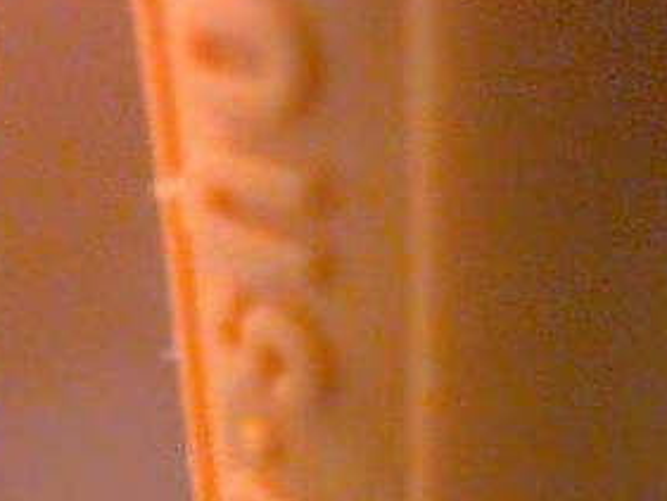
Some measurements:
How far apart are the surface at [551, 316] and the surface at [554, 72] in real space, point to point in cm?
Around 1.2 cm.
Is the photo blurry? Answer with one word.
Yes
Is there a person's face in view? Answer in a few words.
No, there's no face.
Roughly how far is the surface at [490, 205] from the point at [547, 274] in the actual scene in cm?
roughly 0.5 cm
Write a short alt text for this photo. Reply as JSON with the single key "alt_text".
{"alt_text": "Blurry close-up of an orange-toned surface with raised characters running along it"}
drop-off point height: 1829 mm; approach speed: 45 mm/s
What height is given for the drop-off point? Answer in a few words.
1829 mm
